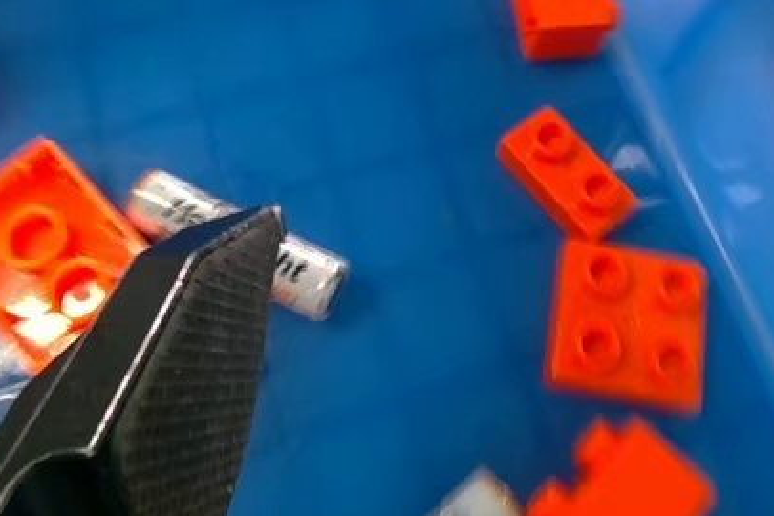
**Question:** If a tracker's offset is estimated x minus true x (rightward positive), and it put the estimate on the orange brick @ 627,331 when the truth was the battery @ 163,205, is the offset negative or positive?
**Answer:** positive

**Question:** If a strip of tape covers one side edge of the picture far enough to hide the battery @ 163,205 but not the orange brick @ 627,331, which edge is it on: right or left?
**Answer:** left

